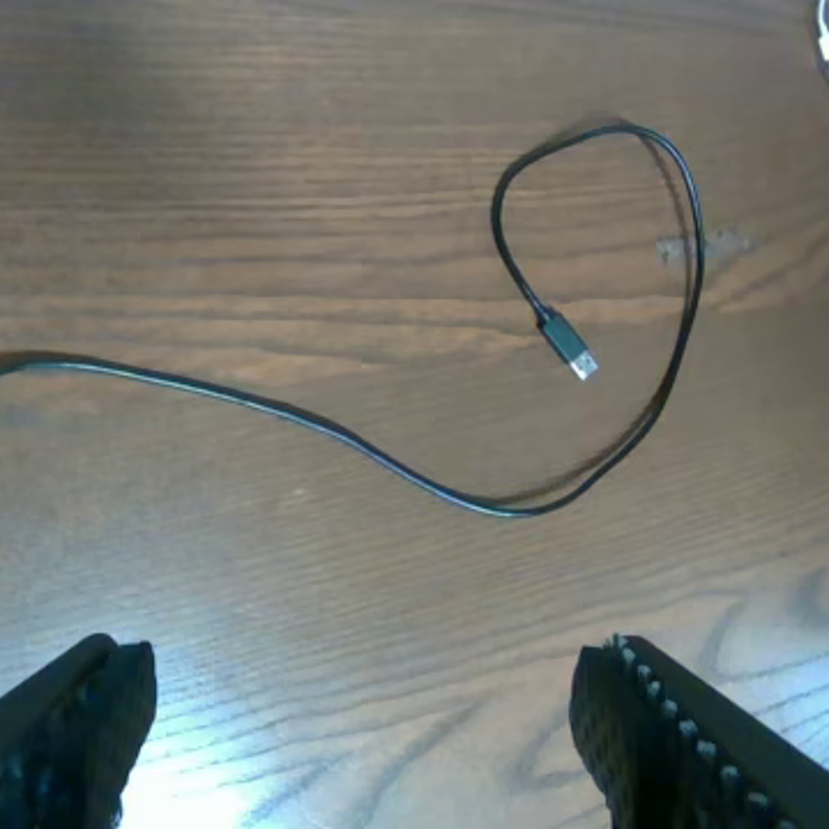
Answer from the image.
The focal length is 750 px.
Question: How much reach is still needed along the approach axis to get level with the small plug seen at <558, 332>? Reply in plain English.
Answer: To be level with the small plug seen at <558, 332>, the gripper must still advance 0.332m.

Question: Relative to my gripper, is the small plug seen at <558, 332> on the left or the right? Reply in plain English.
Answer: Measured against the claw, the small plug seen at <558, 332> lies right.

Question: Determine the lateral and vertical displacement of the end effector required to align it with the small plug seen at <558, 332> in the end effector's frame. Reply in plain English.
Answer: Aligning the claw with the small plug seen at <558, 332> in the gripper's frame takes 0.108m to the right and 0.073m down.

